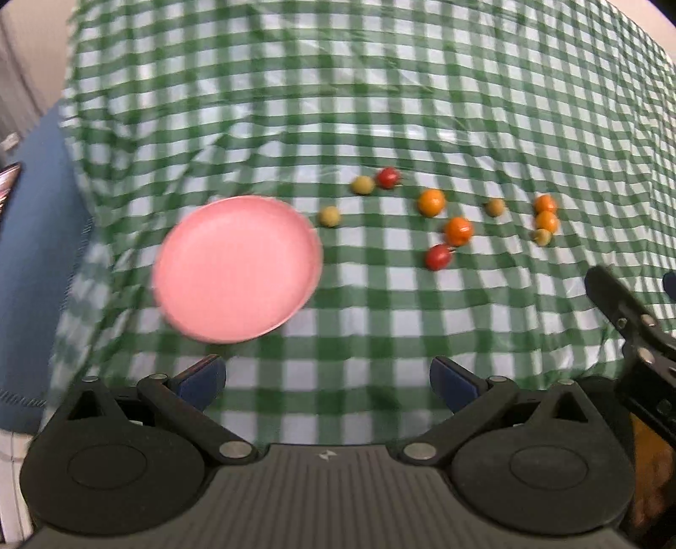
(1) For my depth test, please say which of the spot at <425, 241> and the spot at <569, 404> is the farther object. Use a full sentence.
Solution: Of the pair the spot at <425, 241> and the spot at <569, 404>, the one farther out is the spot at <425, 241>.
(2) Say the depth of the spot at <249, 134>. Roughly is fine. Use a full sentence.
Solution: From the viewpoint of this photo, the spot at <249, 134> is 0.48 m away.
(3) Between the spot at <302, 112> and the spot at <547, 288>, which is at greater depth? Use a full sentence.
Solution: Of the spot at <302, 112> and the spot at <547, 288>, the one sitting further away is the spot at <302, 112>.
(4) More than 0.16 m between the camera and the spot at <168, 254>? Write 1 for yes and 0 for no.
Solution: 1
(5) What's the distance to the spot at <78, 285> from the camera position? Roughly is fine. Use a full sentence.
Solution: Relative to the camera, the spot at <78, 285> sits at a depth of 0.32 m.
